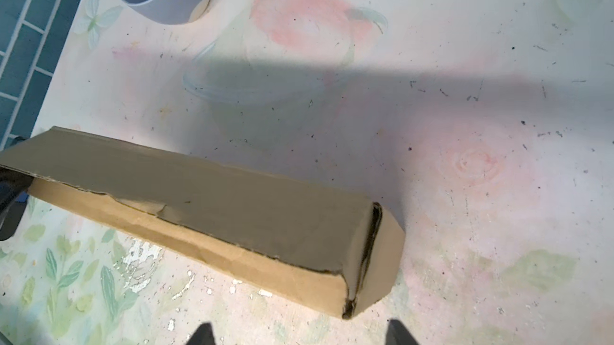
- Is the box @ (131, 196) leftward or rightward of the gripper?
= left
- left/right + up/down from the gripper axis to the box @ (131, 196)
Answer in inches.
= left: 3.9; down: 0.8
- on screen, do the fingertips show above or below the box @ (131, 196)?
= below
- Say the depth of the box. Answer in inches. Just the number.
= 7.6
